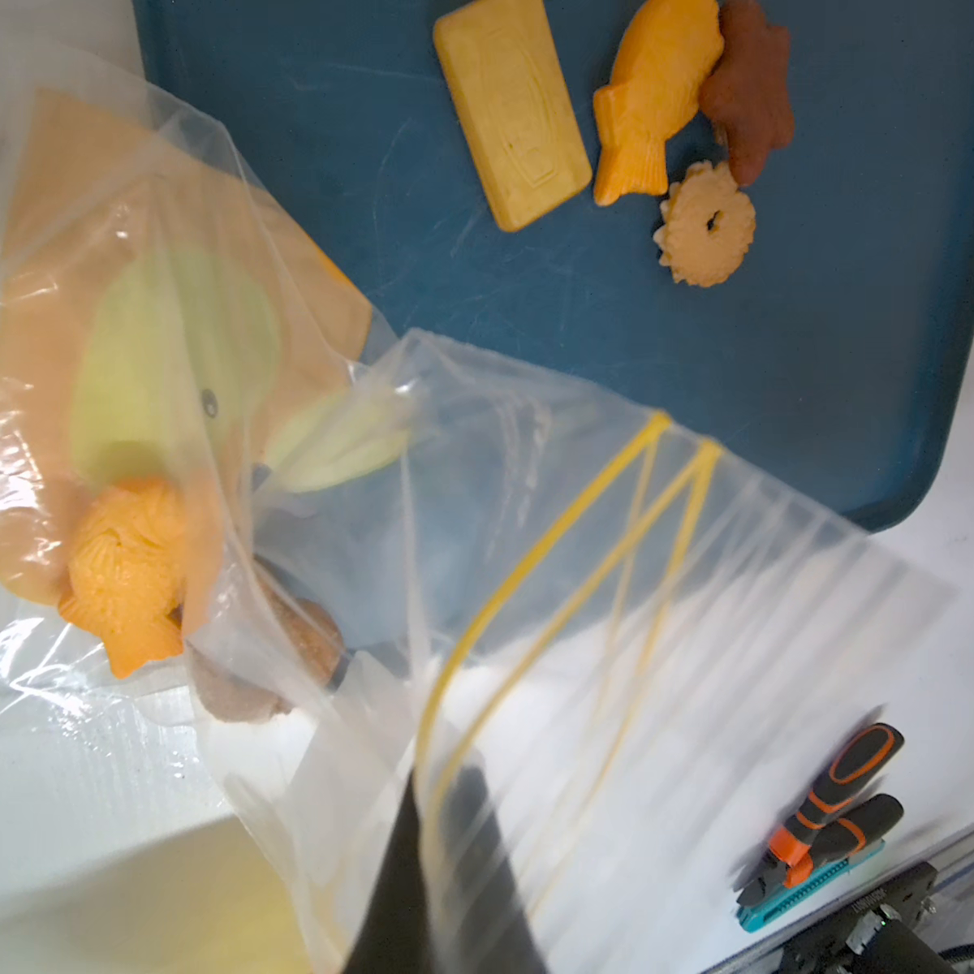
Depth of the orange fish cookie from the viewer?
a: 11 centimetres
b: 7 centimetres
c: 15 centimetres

c

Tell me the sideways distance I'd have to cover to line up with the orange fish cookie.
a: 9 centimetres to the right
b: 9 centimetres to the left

b

